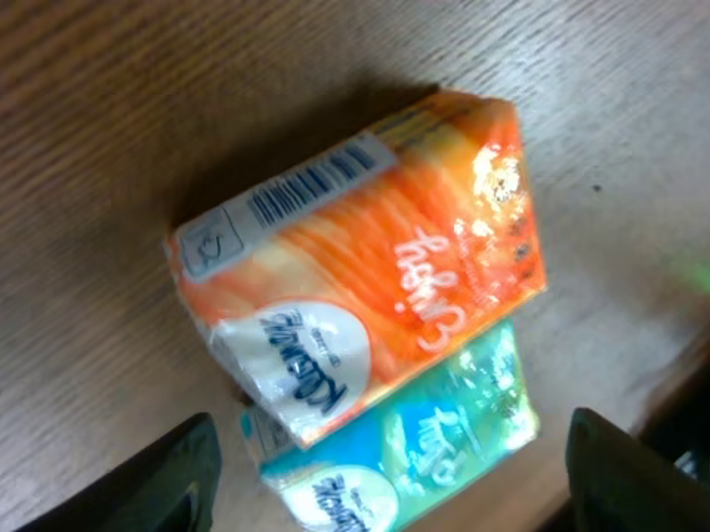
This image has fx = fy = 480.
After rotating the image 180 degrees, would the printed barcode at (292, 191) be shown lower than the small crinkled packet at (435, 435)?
Yes
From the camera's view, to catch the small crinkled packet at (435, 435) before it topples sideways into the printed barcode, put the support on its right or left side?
Left
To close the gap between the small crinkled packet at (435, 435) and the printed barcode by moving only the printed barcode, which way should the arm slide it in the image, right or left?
Right
